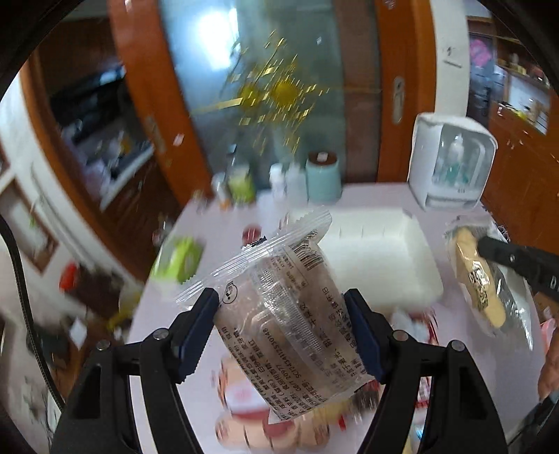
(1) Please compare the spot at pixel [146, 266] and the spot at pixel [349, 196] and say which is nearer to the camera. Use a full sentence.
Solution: Of the spot at pixel [146, 266] and the spot at pixel [349, 196], the camera is closer to the spot at pixel [349, 196].
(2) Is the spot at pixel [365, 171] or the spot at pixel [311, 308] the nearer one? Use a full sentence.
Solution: Of the spot at pixel [365, 171] and the spot at pixel [311, 308], the lower depth value goes to the spot at pixel [311, 308].
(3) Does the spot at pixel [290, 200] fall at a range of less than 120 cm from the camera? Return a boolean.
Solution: true
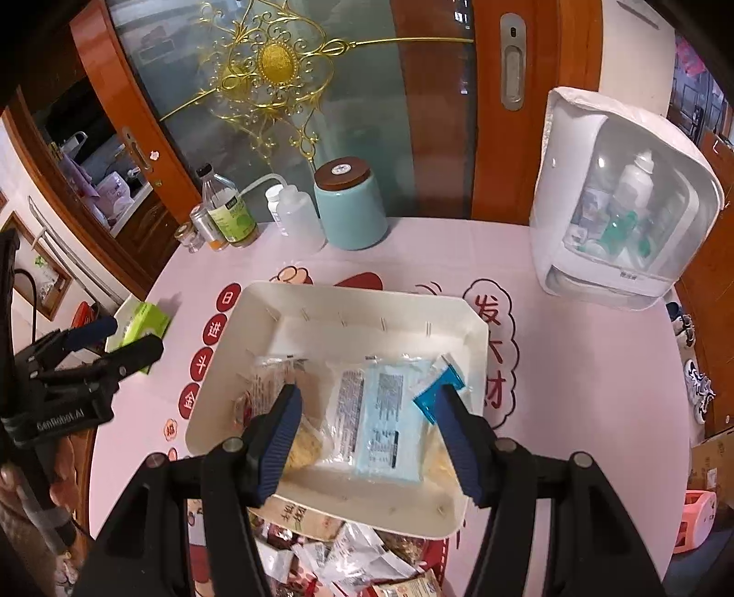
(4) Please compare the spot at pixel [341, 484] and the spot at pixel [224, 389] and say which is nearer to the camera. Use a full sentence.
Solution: Of the spot at pixel [341, 484] and the spot at pixel [224, 389], the camera is closer to the spot at pixel [341, 484].
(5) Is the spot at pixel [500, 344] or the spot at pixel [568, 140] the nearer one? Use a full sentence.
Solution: Of the spot at pixel [500, 344] and the spot at pixel [568, 140], the lower depth value goes to the spot at pixel [568, 140].
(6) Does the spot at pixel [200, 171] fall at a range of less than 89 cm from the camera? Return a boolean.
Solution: true
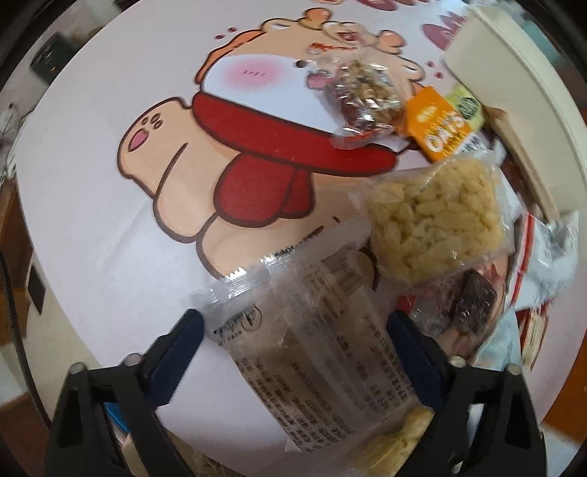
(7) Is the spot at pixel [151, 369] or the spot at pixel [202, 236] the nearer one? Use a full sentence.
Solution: Of the spot at pixel [151, 369] and the spot at pixel [202, 236], the lower depth value goes to the spot at pixel [151, 369].
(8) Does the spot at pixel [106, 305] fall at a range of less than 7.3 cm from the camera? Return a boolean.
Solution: false
